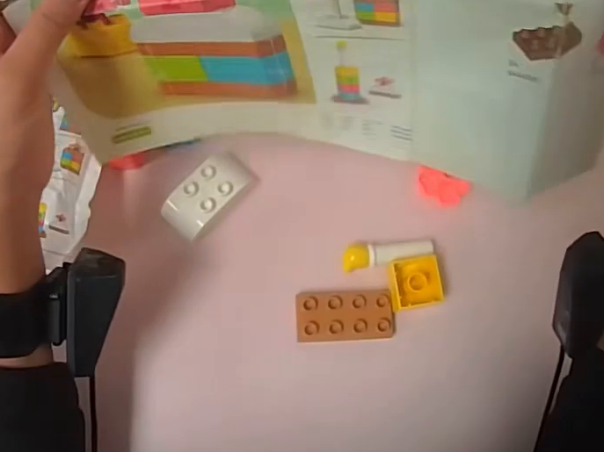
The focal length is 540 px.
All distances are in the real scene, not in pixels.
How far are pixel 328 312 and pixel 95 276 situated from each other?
153mm

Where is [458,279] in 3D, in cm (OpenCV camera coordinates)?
(11.0, 3.6, 36.8)

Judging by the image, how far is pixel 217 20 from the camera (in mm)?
214

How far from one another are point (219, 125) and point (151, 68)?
0.169ft

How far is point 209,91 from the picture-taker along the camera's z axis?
0.26 meters

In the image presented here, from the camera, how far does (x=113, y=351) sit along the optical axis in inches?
13.45

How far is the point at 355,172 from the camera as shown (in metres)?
0.38

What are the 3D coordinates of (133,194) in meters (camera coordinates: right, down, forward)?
(-0.118, -0.023, 0.367)

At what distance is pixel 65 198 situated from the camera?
329 millimetres

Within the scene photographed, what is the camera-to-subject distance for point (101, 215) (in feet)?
1.18

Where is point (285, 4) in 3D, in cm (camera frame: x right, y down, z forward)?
(-0.5, -8.8, 20.2)

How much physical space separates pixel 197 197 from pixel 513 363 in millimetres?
245

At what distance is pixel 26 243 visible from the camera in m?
0.24

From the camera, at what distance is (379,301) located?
352 mm

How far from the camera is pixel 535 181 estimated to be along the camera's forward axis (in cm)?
23.2
